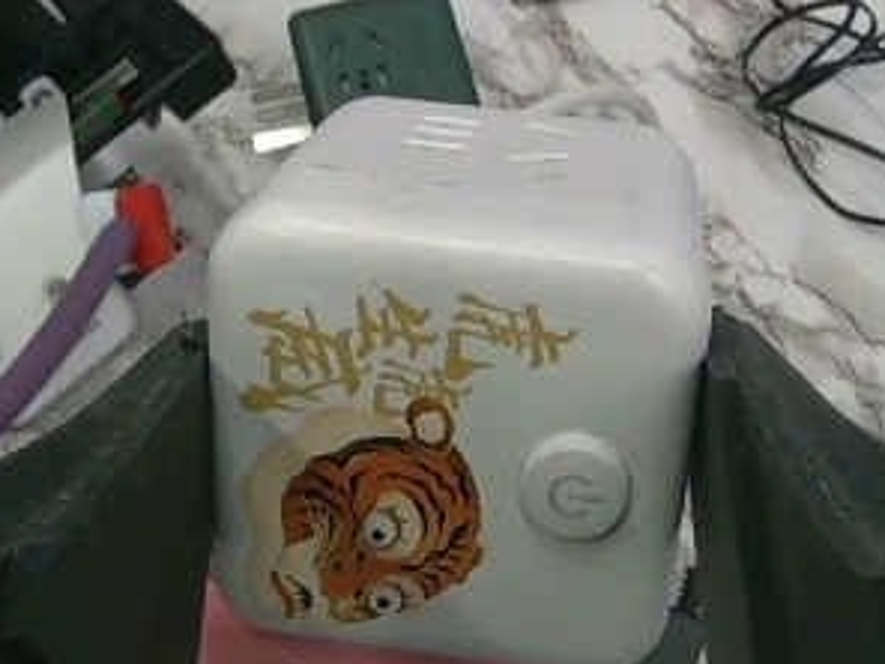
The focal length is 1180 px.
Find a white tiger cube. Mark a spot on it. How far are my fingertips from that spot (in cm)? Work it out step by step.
Where the fingertips would meet: at (483, 350), depth ≈ 14.9 cm
White tiger cube: at (455, 369), depth ≈ 13.0 cm
Ahead = object depth - fingertip depth = 13.0 - 14.9 = -1.9 cm
Right of the fingertips ≈ -0.2 cm
Down from the fingertips ≈ 0.0 cm
Straight-line distance = sqrt(ahead^2 + right^2 + down^2) = sqrt((-1.9)^2 + (-0.2)^2 + 0.0^2) = 1.9 cm
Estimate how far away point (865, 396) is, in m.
0.426
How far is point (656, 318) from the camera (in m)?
0.127
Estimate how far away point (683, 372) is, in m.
0.129
